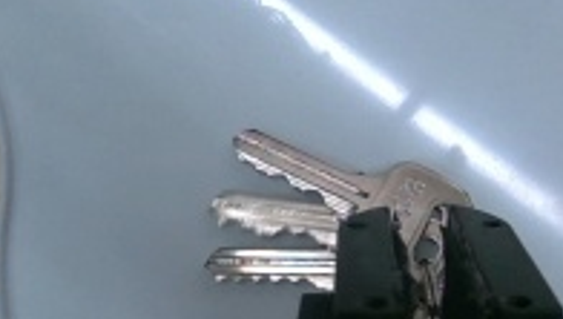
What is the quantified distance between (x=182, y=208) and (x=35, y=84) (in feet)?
0.137

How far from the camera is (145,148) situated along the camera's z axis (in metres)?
0.143

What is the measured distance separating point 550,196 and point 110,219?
9.6cm

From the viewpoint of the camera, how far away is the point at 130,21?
14.5cm

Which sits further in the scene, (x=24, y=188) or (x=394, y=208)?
(x=24, y=188)

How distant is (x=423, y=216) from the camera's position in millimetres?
122

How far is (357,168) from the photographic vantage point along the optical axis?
0.446ft

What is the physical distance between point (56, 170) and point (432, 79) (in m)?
0.085

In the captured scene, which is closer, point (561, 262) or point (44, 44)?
point (561, 262)

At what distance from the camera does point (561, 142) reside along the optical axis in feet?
0.422

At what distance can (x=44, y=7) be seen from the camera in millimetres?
148

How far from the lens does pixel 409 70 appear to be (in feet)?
0.445

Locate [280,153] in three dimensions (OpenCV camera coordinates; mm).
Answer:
(0, -1, 138)

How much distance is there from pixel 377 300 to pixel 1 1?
11.4 centimetres

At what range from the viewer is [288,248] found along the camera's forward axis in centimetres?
13.6

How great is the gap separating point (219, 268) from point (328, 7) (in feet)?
0.202

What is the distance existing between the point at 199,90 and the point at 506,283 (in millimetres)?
86

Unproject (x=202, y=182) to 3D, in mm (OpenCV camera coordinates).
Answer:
(-17, 5, 141)

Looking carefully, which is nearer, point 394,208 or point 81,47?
point 394,208

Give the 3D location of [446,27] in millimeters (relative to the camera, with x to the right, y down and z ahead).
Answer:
(36, -28, 134)

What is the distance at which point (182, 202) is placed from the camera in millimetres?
141
